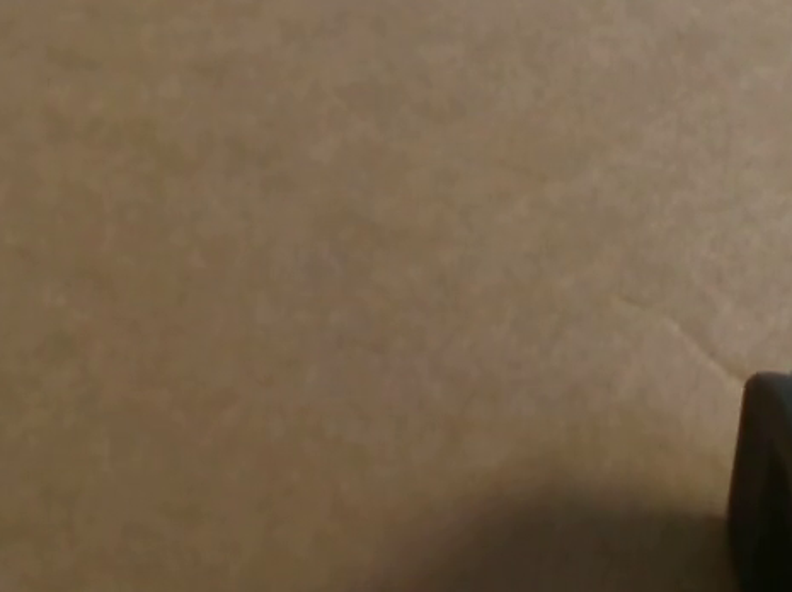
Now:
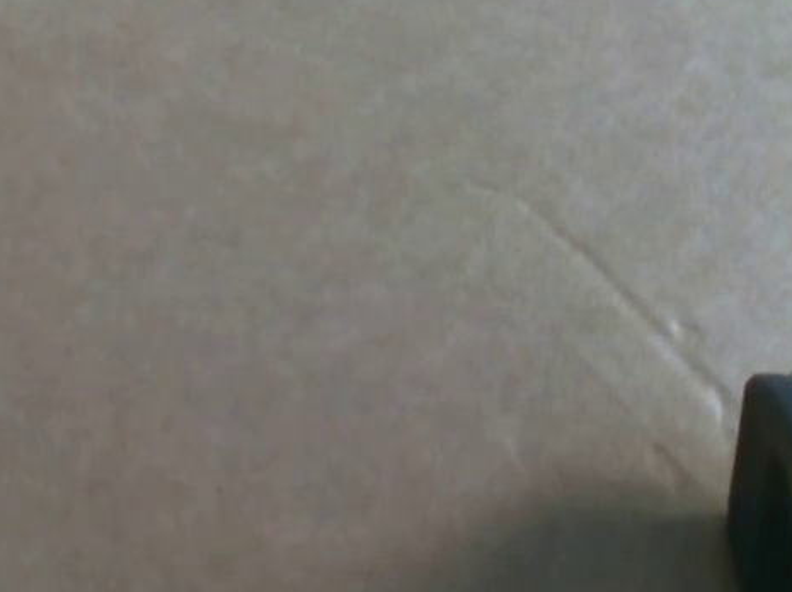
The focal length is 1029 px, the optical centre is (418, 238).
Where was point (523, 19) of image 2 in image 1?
[662, 134]
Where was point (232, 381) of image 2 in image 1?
[380, 500]
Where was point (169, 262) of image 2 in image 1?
[314, 369]
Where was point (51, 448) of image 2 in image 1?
[196, 564]
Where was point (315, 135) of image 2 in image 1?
[458, 242]
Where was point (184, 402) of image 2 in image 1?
[332, 520]
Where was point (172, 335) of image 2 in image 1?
[318, 447]
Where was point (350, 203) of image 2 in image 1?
[495, 314]
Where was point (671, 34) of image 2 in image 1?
out of view
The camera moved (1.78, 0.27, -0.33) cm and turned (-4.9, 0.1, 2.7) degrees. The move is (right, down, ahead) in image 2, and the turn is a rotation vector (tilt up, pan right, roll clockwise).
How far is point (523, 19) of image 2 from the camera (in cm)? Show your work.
Match in image 1: (662, 134)
Lens distortion: small
Without the rotation = (662, 134) rotated by (4.9, -0.1, -2.7) degrees = (656, 33)
Shift in x = 656 − 523 = 133 px
Pixels from centre = 656 − 418 = 238 px
Depth = (focal length × move right − pixels from centre × move ahead) / shift = (1029 × 1.78 − 238 × (-0.33)) / 133 = (1831.62 − (-78.54)) / 133 = 1910.16 / 133 = 14.4 cm
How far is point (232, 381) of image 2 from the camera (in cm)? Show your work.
Match in image 1: (380, 500)
Lens distortion: small
Without the rotation = (380, 500) rotated by (4.9, -0.1, -2.7) degrees = (389, 410)
Shift in x = 389 − 232 = 157 px
Pixels from centre = 389 − 418 = -29 px
Depth = (focal length × move right − pixels from centre × move ahead) / shift = (1029 × 1.78 − (-29) × (-0.33)) / 157 = (1831.62 − 9.57) / 157 = 1822.05 / 157 = 11.6 cm
